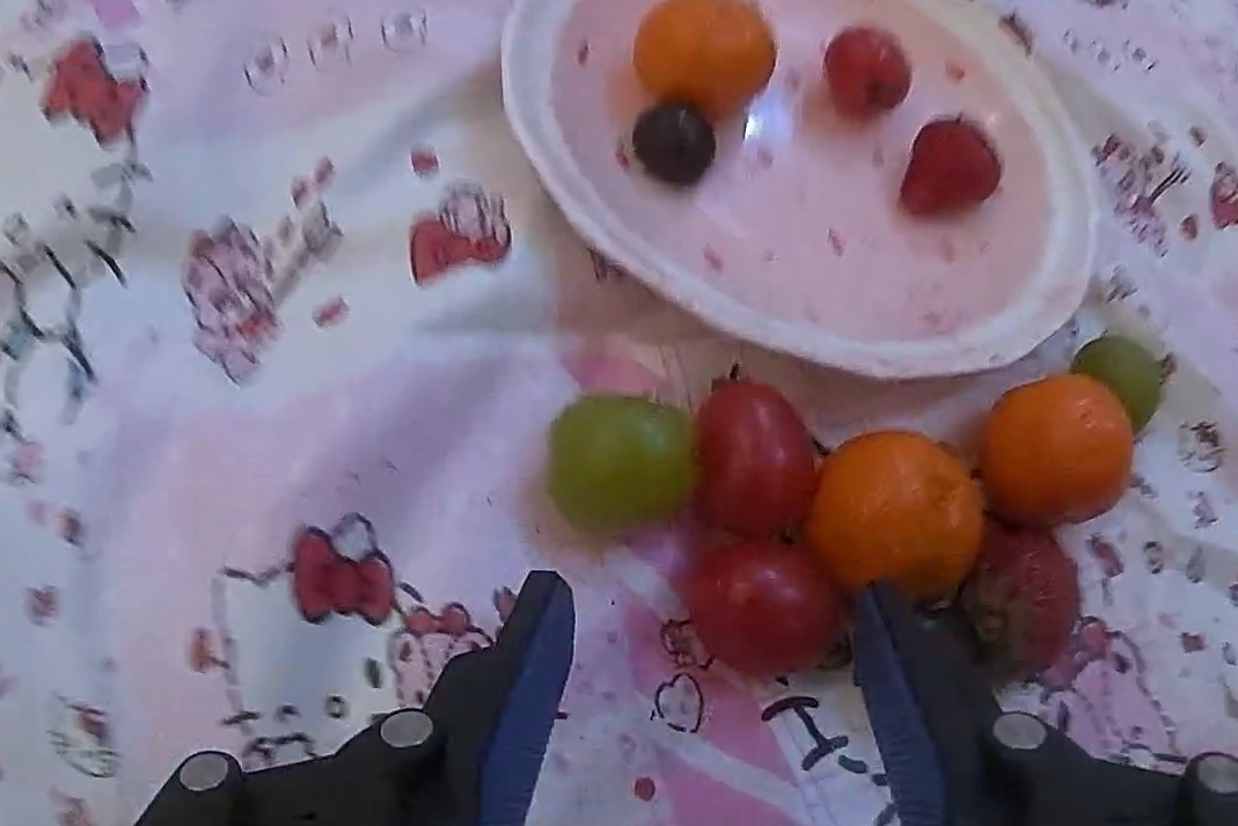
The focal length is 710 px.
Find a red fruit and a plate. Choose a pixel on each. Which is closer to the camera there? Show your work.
Red fruit: pixel (764, 602), depth ≈ 14.2 cm
Plate: pixel (1066, 272), depth ≈ 20.0 cm
Compare the depths: 14.2 < 20.0
Closer: red fruit
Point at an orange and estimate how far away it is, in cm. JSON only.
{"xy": [898, 516], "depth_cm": 14.7}
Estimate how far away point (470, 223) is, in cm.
16.7
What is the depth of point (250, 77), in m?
0.161
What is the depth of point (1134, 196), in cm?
24.9
